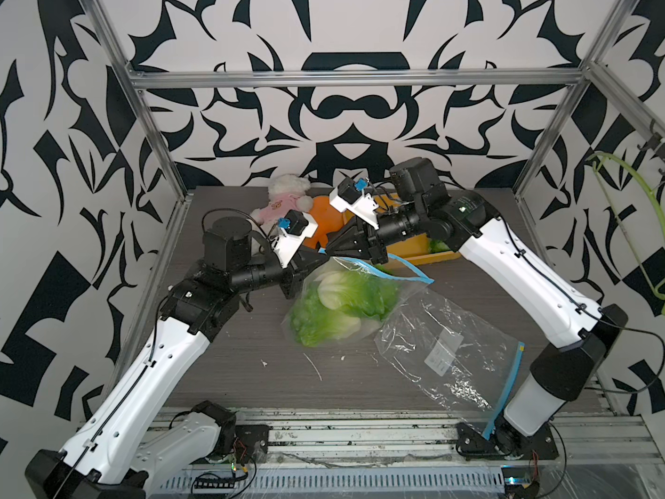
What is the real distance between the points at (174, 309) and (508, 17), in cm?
96.1
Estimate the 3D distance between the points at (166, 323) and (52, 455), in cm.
16.7
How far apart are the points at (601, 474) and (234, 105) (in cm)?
122.4
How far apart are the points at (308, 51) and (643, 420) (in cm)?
116.1
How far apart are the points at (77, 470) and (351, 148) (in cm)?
98.7
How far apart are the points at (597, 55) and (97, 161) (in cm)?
125.5
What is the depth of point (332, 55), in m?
0.927
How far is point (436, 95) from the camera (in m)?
1.014
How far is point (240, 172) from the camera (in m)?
1.216
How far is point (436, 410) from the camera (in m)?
0.800
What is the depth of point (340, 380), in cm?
84.3
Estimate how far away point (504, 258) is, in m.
0.479
